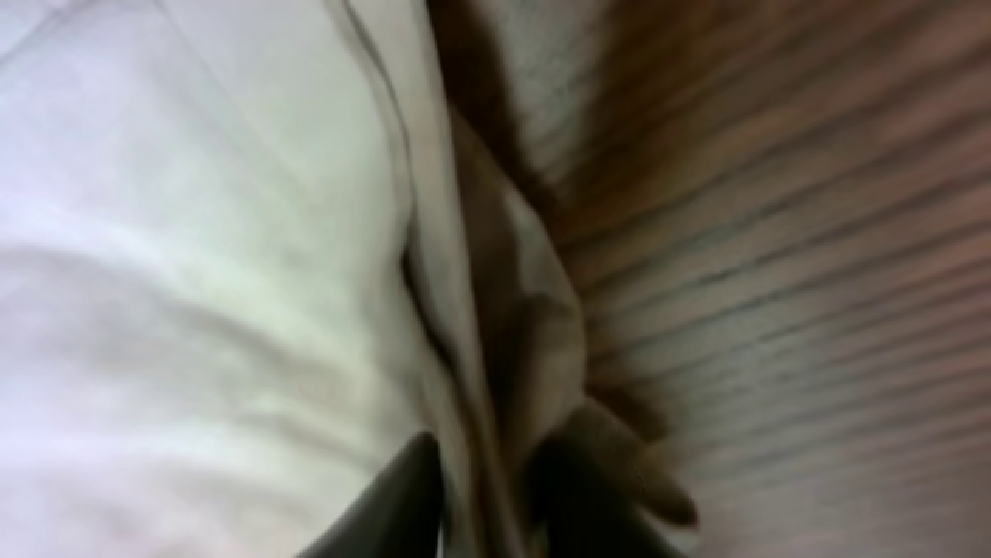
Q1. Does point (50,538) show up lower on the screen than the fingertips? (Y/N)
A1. Y

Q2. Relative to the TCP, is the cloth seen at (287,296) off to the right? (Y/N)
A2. N

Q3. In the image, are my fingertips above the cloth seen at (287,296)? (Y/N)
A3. N

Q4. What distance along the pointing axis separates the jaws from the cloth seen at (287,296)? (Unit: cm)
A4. 1.9 cm

